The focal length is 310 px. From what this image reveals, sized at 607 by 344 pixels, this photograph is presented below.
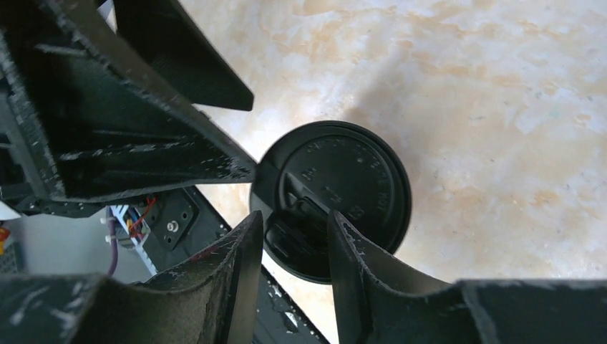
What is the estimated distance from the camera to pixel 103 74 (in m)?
0.101

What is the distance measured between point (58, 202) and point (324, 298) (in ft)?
0.855

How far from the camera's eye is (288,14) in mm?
320

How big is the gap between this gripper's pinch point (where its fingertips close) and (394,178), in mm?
53

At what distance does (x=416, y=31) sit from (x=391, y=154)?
0.518ft

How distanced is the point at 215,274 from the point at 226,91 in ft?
0.460

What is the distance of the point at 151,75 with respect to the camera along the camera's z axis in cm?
11.1

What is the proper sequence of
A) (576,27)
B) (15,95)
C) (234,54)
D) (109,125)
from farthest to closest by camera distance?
(234,54) > (576,27) > (109,125) > (15,95)

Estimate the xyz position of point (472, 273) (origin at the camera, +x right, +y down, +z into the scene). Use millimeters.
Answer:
(128, 75, 233)

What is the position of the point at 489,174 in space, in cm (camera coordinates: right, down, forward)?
(13.9, 0.0, 23.1)

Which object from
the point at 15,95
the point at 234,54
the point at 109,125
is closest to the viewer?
the point at 15,95

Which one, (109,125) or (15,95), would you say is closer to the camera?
(15,95)

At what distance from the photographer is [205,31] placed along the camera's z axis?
1.232 ft

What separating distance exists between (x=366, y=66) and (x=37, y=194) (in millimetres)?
250

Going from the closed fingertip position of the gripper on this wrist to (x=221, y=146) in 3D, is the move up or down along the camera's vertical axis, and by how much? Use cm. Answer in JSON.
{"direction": "up", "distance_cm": 3.3}

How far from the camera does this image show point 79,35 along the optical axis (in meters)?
0.086

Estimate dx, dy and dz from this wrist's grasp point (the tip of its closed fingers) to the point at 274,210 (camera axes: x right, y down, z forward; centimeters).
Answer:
(-1.1, -0.2, 1.3)

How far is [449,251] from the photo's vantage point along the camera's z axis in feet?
0.791

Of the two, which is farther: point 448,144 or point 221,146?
point 448,144

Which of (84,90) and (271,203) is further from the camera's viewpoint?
(271,203)

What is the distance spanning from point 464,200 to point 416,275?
187 millimetres

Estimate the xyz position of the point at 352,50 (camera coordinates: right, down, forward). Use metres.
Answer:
(0.045, -0.114, 0.285)

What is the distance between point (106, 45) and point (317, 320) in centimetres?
27.6

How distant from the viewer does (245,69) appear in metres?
0.344

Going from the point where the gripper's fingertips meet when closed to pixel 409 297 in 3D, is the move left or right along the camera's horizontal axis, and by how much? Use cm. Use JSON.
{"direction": "right", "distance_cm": 1.9}

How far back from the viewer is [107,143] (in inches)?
4.77

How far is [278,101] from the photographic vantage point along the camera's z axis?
1.056 feet
